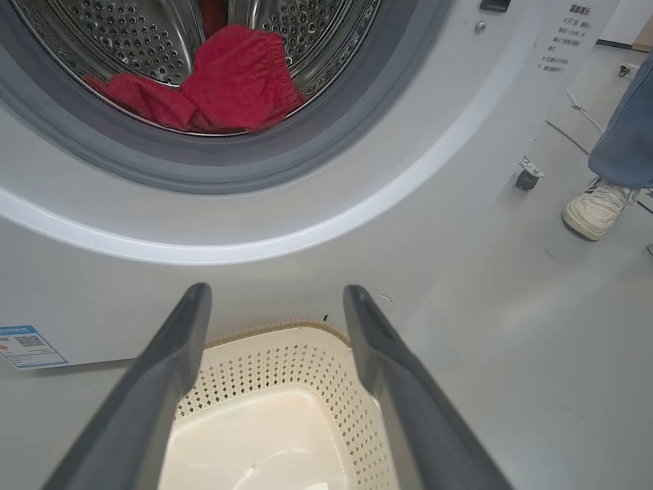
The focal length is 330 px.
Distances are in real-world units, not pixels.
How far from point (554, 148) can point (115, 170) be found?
4.457ft

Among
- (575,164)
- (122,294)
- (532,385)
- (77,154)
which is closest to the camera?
(77,154)

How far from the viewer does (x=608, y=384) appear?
0.581 meters

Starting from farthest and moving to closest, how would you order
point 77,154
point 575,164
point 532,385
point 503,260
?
1. point 575,164
2. point 503,260
3. point 532,385
4. point 77,154

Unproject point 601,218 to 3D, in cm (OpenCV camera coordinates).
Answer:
(66.3, -6.5, 86.6)

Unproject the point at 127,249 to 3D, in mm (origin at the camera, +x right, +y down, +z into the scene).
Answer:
(-185, 5, 290)

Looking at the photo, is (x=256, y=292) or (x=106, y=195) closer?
(x=106, y=195)

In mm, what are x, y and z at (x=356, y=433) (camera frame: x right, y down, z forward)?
(34, 212, 383)

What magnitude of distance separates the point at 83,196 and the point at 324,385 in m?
0.348

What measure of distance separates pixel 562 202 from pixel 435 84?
890 mm

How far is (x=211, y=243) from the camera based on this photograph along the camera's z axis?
32.6 cm

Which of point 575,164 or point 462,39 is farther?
point 575,164

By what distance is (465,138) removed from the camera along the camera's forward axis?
0.291 meters

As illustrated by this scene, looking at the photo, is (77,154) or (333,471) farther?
(333,471)

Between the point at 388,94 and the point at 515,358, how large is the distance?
1.685ft

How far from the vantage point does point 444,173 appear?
313mm

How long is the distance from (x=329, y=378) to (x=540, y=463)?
311 mm

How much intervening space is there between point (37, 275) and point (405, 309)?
0.454 m

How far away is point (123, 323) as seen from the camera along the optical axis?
14.39 inches

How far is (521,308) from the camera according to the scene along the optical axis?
0.666 meters

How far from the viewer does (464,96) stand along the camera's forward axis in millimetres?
277

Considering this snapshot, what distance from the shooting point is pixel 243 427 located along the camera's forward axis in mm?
414

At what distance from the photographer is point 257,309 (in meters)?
0.409
